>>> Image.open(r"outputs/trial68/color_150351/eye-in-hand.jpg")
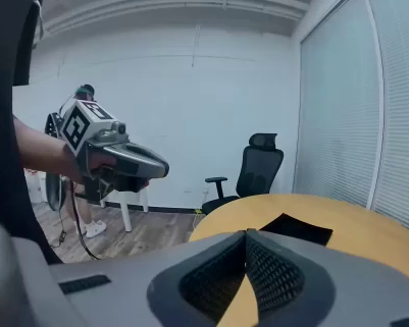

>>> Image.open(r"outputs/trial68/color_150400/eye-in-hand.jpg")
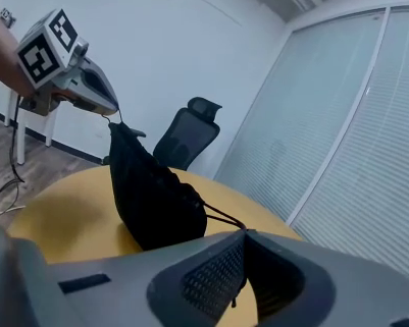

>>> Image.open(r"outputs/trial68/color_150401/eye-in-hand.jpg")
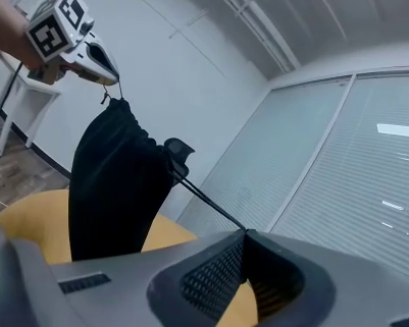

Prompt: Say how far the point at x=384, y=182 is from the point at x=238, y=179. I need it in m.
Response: 1.04m

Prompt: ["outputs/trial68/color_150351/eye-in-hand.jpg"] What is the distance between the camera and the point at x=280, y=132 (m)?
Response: 1.74m

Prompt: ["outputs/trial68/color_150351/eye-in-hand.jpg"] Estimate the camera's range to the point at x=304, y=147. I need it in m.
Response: 1.44m

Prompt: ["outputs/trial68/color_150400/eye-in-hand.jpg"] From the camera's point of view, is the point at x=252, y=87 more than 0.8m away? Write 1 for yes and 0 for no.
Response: 1

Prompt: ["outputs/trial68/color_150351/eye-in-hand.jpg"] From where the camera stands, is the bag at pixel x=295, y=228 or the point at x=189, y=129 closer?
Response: the bag at pixel x=295, y=228

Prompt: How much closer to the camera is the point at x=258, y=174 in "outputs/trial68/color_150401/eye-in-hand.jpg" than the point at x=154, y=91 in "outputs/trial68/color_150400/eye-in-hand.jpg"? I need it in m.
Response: 0.39m

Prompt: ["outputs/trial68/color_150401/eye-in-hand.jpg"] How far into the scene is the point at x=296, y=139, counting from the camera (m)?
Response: 0.97m

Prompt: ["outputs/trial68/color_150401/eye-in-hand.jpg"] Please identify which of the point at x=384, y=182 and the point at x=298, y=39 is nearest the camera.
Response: the point at x=384, y=182

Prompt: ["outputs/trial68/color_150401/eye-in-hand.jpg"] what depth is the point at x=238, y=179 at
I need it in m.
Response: 1.31m

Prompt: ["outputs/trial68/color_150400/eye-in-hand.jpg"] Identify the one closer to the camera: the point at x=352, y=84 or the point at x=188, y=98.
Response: the point at x=352, y=84

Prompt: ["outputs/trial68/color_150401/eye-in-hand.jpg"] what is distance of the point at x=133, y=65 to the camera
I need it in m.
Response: 1.52m

